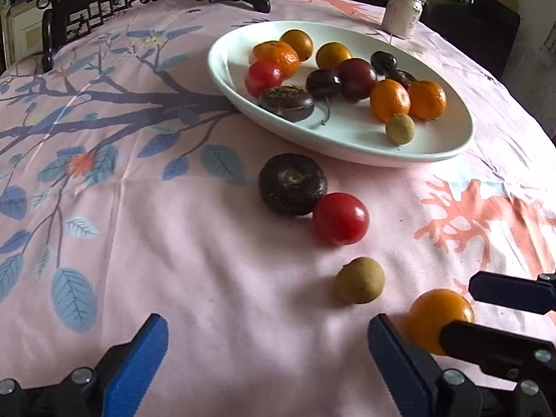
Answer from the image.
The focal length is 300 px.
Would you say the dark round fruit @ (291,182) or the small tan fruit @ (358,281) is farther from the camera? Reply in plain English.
That's the dark round fruit.
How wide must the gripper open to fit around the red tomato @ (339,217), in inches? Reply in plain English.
It's about 1.2 inches across.
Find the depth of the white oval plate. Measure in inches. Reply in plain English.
Roughly 8.4 inches.
